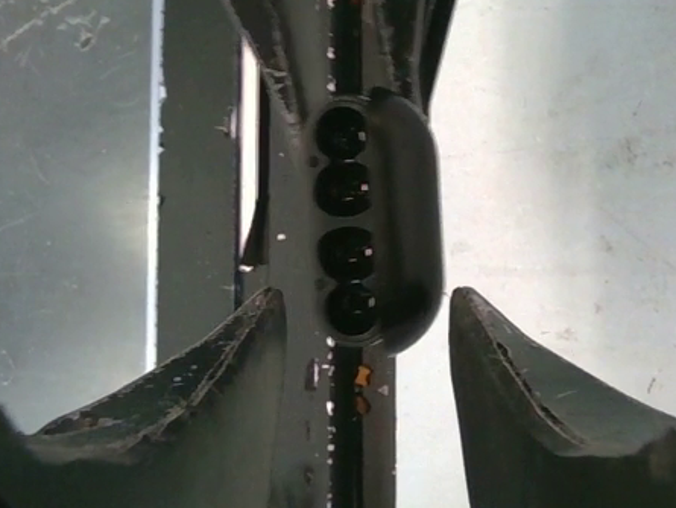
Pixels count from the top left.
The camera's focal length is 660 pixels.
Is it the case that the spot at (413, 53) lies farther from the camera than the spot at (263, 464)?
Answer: Yes
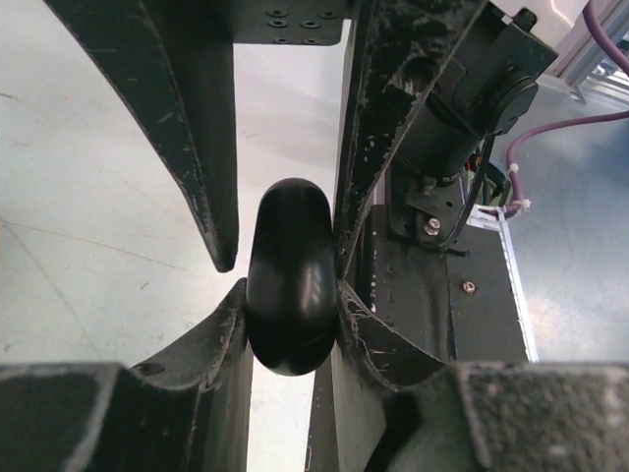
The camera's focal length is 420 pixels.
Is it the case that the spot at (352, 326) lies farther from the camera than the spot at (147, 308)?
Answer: No
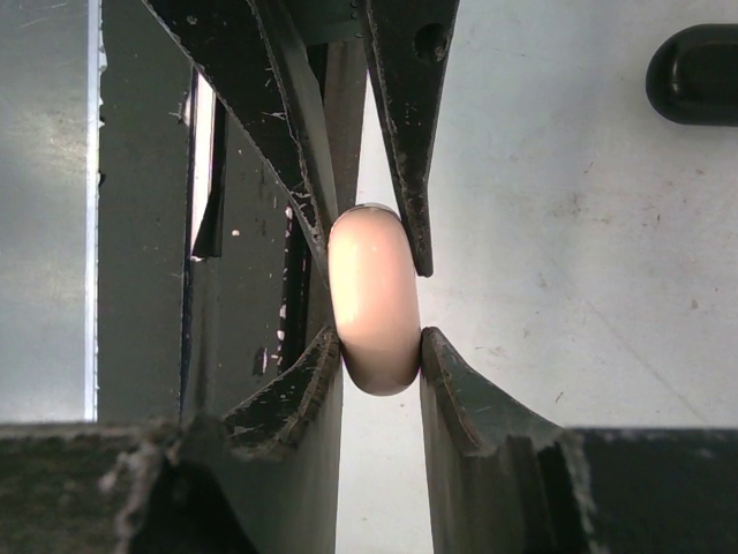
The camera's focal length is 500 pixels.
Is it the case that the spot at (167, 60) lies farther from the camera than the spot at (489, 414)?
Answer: Yes
